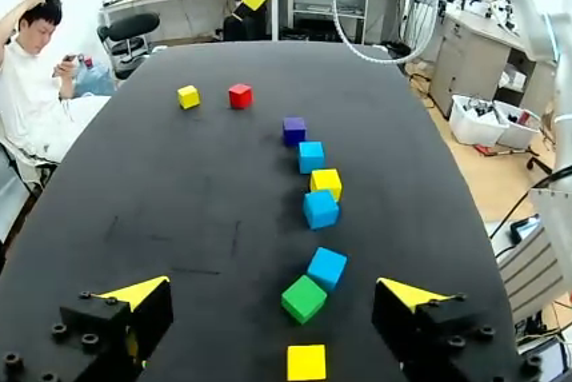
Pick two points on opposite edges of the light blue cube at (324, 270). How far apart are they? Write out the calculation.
True span ~ 3.5 cm
Opposite edges: (318, 284), (334, 251)
Span in pixels = sqrt((334 - 318)**2 + (284 - 251)**2) = 37 px
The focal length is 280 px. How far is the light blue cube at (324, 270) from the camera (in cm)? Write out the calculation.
Depth = focal length * true span / span in pixels = 280 * 3.5 / 37 = 26.5 cm
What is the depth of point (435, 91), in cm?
188.3
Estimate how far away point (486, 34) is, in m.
1.240
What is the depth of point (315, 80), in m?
0.559
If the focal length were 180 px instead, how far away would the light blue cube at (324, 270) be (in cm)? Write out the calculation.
Depth = focal length * true span / span in pixels = 180 * 3.5 / 37 = 17.0 cm
